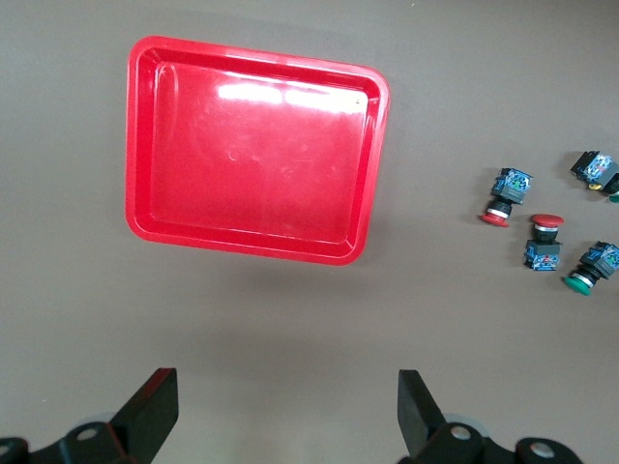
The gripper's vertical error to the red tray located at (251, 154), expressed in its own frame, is 14.4 centimetres up.
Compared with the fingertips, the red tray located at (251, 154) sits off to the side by 7.4 centimetres to the left.
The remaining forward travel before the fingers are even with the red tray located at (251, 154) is 36.7 centimetres.
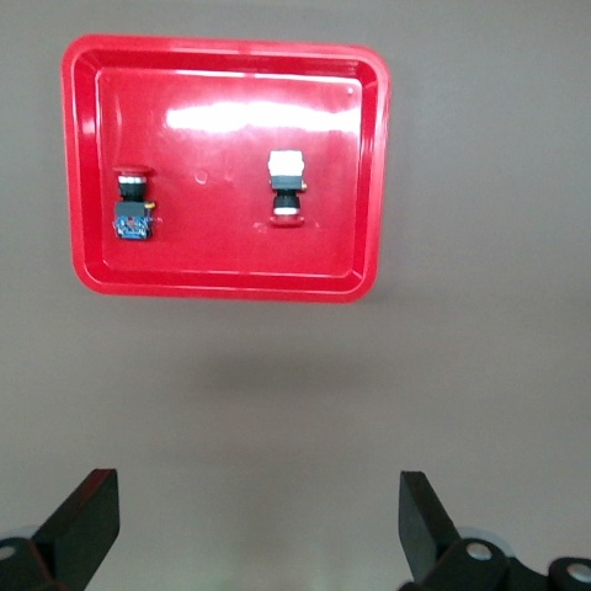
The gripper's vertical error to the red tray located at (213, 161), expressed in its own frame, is 18.2 centimetres up.
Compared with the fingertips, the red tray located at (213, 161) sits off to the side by 7.5 centimetres to the left.
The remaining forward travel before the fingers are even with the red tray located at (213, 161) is 37.6 centimetres.
